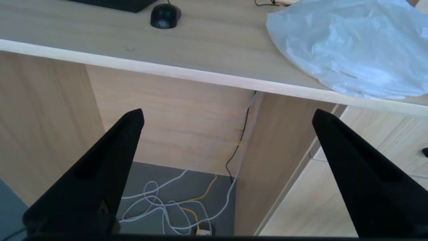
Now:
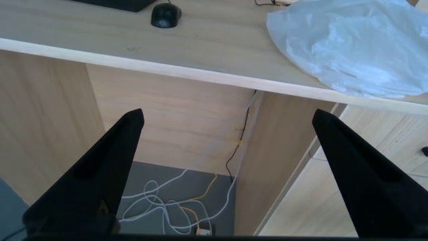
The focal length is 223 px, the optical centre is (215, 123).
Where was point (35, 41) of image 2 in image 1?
[34, 42]
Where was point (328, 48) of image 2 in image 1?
[328, 49]
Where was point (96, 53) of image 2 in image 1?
[95, 54]
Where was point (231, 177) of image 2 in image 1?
[231, 178]
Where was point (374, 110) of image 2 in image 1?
[374, 111]
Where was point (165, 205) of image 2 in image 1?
[165, 206]
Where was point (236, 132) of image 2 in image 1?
[236, 133]
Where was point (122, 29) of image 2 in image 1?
[121, 29]
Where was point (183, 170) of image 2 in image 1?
[183, 170]
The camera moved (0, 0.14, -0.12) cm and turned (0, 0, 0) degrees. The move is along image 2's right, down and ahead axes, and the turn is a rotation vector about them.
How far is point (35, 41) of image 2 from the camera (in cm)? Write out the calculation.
Same point in image 1: (34, 42)
Lens distortion: small
Without the rotation = (34, 42) rotated by (0, 0, 0) degrees = (34, 42)
Shift in x = 34 - 35 = -1 px, too small to triangulate
Depth by eye: about 31.5 cm
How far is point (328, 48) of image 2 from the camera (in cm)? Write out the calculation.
Same point in image 1: (328, 49)
Lens distortion: small
Without the rotation = (328, 49) rotated by (0, 0, 0) degrees = (328, 49)
Shift in y = 49 - 48 = 1 px, too small to triangulate
Depth by eye: about 30.1 cm
